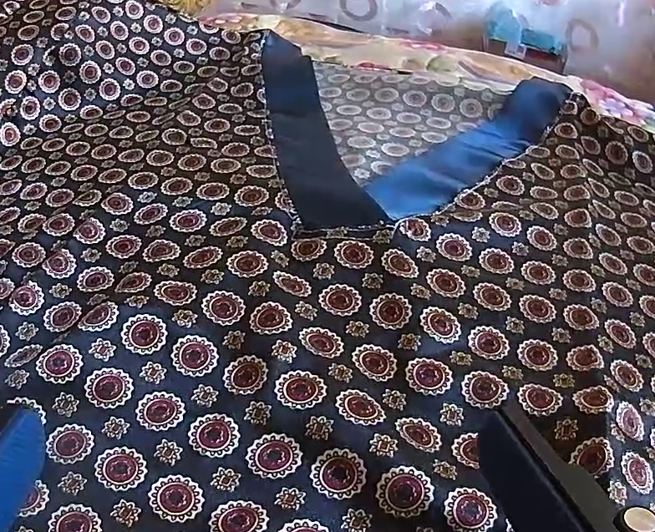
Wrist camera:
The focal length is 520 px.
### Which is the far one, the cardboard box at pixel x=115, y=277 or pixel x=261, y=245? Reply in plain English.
I don't see any cardboard box in this image.

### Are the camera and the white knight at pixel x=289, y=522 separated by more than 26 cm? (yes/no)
This photo doesn't show any white knight.

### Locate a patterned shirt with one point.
x=265, y=362

